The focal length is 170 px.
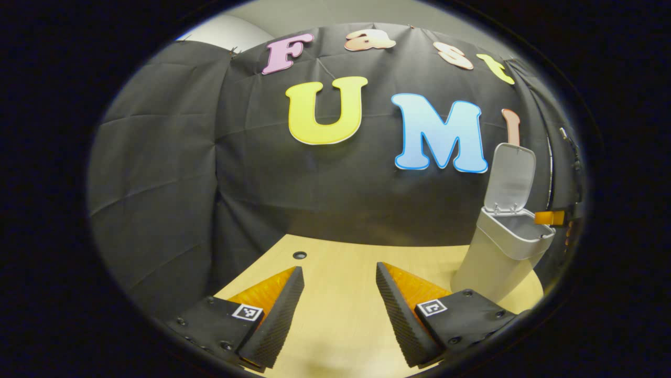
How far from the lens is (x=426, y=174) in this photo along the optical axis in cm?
59.5

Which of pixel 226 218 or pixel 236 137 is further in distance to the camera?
pixel 226 218

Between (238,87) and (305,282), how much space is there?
1136 mm

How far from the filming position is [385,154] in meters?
0.61

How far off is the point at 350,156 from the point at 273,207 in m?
0.45

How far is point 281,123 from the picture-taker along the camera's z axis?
654mm

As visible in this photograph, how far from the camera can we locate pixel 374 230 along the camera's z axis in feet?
2.29

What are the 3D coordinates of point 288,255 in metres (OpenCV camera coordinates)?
(-0.206, 0.294, 0.645)

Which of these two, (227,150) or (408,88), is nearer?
(408,88)

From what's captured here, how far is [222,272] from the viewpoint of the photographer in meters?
0.81

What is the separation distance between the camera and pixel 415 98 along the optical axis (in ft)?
1.67

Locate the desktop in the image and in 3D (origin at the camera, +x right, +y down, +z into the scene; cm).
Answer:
[341, 262], at (1.4, 30.6, 61.3)

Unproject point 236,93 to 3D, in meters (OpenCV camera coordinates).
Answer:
(-0.571, -0.648, 0.652)

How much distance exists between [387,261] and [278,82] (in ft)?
3.43

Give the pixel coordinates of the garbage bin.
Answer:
(487,262)

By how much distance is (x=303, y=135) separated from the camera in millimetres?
636

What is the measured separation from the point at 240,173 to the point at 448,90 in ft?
3.61

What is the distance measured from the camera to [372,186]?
648mm

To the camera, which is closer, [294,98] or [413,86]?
[413,86]
